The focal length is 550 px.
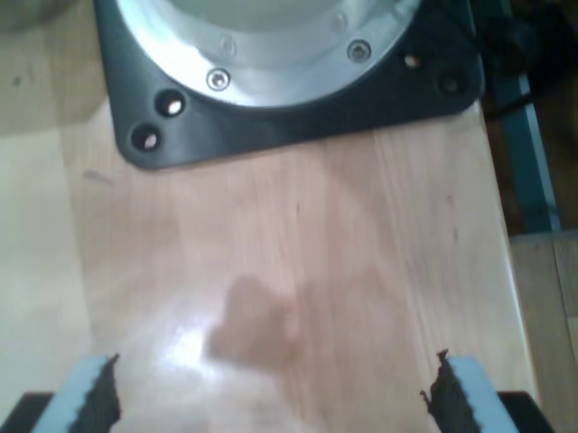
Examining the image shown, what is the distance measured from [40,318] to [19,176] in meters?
0.059

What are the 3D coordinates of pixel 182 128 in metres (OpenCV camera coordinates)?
(-0.043, -0.037, 0.220)

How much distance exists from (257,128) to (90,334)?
0.107 metres

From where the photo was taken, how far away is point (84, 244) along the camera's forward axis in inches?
8.91

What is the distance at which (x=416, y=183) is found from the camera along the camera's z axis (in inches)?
8.55

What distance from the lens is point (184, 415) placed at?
22.1 centimetres

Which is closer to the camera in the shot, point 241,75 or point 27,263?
point 241,75

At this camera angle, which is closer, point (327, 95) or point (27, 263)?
point (327, 95)

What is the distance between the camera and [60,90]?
23.0cm

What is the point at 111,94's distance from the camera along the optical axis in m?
0.222

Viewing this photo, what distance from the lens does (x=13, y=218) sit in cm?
22.9

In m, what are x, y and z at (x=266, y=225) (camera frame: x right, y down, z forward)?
(-0.009, 0.002, 0.221)

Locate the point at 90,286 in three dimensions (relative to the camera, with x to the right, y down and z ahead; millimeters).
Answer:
(-81, 27, 225)

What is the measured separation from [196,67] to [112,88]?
3.8 centimetres

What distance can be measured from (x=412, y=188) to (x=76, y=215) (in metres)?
0.136

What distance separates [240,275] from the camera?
0.221 m

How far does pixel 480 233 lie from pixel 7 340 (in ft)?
0.640

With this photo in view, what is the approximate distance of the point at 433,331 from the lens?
214mm

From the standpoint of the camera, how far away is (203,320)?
0.221 m

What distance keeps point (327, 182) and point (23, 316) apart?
13.5 centimetres
